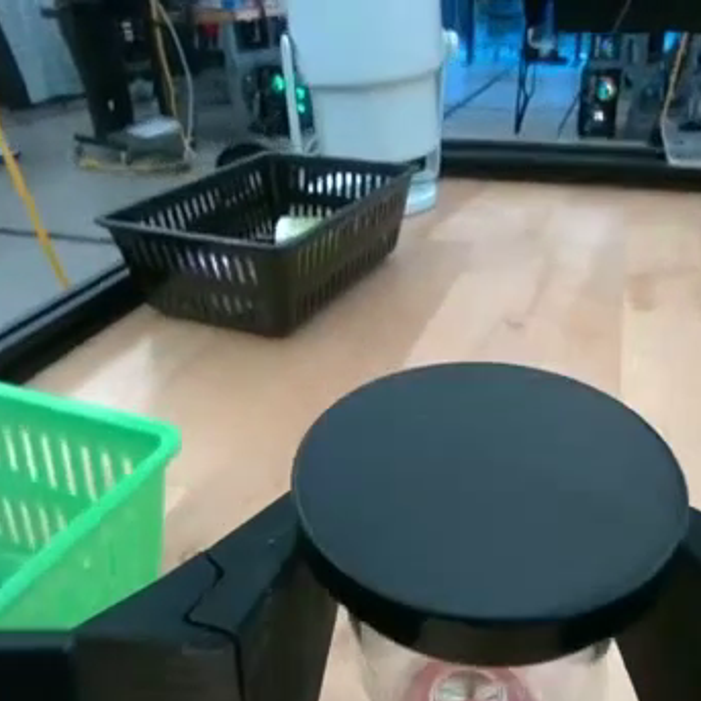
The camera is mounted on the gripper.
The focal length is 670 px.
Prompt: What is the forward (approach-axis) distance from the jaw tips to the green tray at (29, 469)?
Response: Approx. 6.8 centimeters

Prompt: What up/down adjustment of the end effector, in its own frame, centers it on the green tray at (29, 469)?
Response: Down by 3.3 centimeters

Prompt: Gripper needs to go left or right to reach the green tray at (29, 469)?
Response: Left

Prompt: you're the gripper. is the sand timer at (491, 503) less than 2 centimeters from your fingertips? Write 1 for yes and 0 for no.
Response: 0

